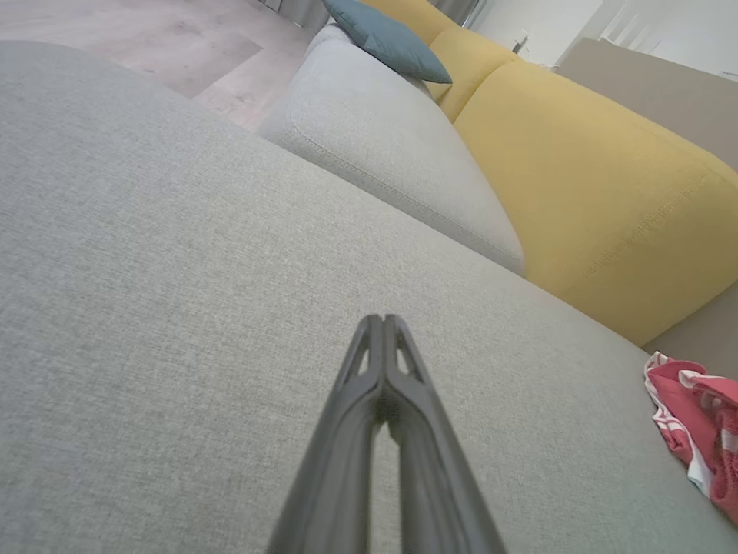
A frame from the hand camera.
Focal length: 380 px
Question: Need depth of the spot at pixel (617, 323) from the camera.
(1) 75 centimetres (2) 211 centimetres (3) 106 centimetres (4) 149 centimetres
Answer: 1

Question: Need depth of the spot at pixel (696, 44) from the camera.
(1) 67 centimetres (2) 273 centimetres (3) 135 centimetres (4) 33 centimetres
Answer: 3

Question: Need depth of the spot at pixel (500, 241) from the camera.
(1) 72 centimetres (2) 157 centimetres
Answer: 1

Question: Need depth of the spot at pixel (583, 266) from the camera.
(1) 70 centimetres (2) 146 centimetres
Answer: 1

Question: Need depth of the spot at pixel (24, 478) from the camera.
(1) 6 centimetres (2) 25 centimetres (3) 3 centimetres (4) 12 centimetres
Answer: 4

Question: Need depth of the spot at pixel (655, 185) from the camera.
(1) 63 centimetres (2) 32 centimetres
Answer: 1

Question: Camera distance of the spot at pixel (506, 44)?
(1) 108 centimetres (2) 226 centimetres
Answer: 2

